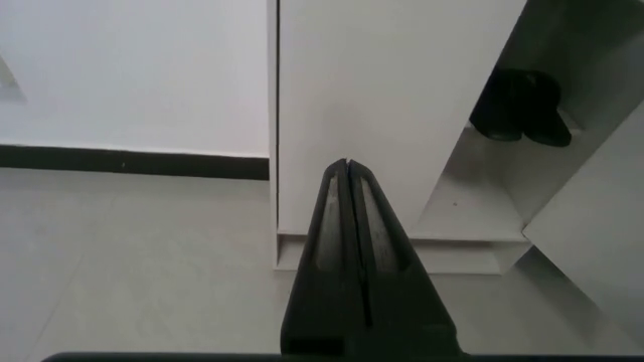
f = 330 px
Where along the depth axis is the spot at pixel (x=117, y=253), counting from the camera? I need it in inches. Roughly 25.7 in.
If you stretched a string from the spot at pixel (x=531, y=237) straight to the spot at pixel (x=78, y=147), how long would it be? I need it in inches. It's about 37.6 in.
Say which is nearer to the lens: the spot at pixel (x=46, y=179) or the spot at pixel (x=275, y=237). The spot at pixel (x=275, y=237) is the nearer one.
